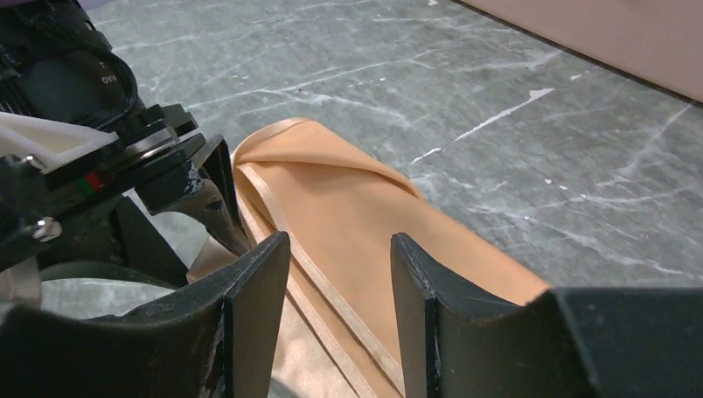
Operator: From the camera, how far is the spot at pixel (418, 199)? In cm, please.
Robot: I'd estimate 26.1 centimeters.
Operator: Which is nearest the camera out of the spot at pixel (385, 275) and the spot at pixel (372, 132)?
Robot: Should be the spot at pixel (385, 275).
Operator: The spot at pixel (93, 42) vs the spot at pixel (609, 82), which is nearer the lens?
Robot: The spot at pixel (93, 42), I think.
Operator: Need depth of the spot at pixel (651, 75) from the camera. In cm, please.
Robot: It's 29.1 centimeters away.
Operator: How far is the spot at pixel (609, 82) away from the spot at pixel (260, 41)? In cm, please.
Robot: Roughly 34.9 centimeters.
Operator: distance camera the spot at pixel (260, 41)
In cm, please.
Robot: The spot at pixel (260, 41) sits about 42.6 centimeters away.
